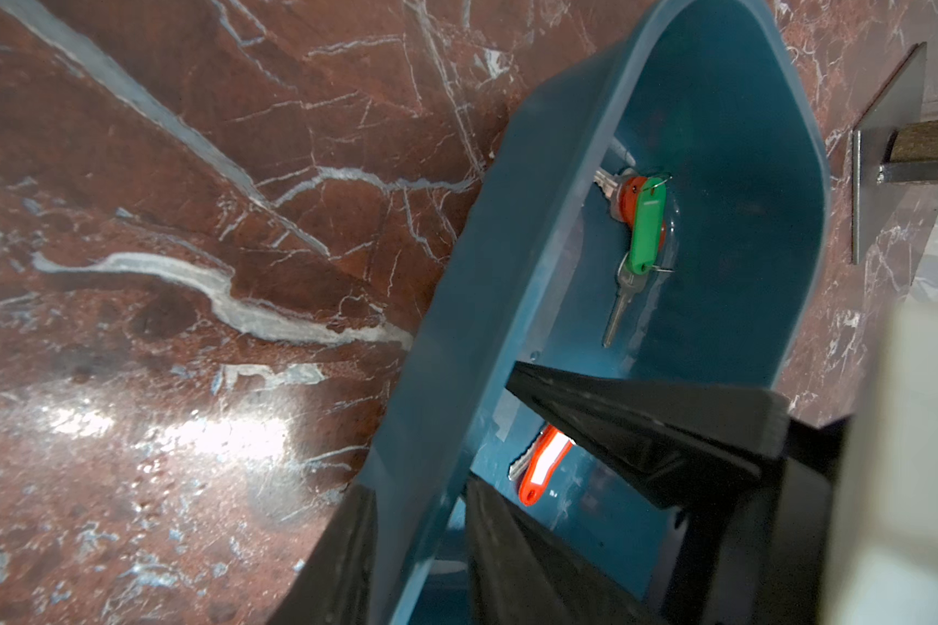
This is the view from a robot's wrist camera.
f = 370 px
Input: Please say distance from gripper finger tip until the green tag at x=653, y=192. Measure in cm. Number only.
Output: 18.7
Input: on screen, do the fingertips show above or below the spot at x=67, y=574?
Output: above
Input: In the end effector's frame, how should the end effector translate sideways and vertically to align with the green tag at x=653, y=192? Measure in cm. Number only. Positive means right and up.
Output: (12.3, 4.6)
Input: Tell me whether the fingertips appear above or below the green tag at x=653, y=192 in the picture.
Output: below
